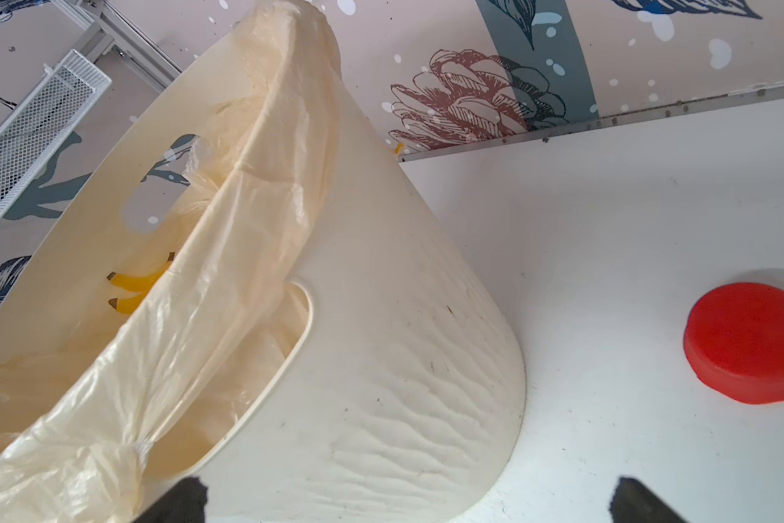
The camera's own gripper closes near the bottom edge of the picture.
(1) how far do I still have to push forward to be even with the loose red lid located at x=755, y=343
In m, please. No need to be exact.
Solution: 0.15
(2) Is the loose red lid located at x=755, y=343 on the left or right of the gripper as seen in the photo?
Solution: right
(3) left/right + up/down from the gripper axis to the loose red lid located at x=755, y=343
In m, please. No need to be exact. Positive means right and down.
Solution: [0.22, 0.07]
